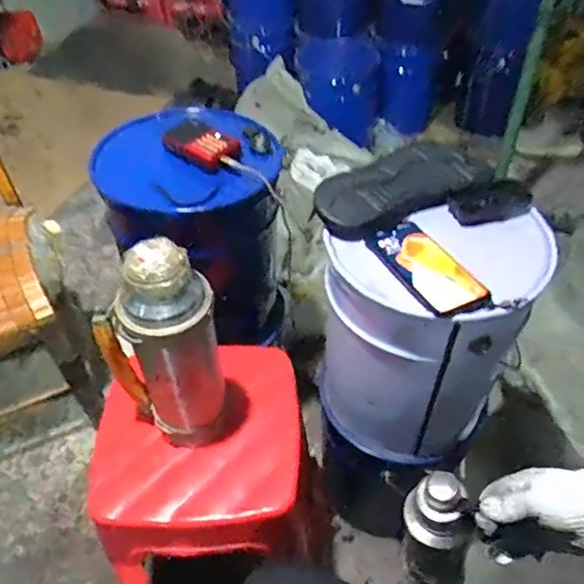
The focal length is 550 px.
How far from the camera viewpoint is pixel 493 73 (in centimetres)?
212.7

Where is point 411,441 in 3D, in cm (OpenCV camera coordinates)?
(18.7, 23.3, 86.6)

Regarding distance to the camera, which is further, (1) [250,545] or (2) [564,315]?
(2) [564,315]

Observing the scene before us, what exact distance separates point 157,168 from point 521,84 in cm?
187.3

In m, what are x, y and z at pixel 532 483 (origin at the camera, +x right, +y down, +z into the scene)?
(0.245, 0.195, 0.565)

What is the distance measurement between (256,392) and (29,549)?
667 millimetres

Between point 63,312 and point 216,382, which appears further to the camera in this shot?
point 63,312

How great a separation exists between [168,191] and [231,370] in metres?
0.28

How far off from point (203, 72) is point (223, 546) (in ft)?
7.60

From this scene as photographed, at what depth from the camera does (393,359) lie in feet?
2.36

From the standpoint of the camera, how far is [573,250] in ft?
5.13

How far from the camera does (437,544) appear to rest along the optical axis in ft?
2.08

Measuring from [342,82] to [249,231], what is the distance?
107.5 cm

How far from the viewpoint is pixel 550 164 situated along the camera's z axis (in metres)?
2.13

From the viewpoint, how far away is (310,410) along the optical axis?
52.49 inches

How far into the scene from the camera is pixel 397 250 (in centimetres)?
69.7

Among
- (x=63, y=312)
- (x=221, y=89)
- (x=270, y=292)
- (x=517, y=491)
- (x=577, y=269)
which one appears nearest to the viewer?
(x=517, y=491)

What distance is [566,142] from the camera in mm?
2109

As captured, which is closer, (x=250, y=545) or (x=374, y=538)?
(x=250, y=545)

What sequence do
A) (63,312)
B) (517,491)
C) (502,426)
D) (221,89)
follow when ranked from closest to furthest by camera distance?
(517,491) → (63,312) → (502,426) → (221,89)

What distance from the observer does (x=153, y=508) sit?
73.5 centimetres

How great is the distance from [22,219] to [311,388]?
29.14 inches

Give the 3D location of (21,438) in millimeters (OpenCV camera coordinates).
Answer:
(-636, 346, 1305)
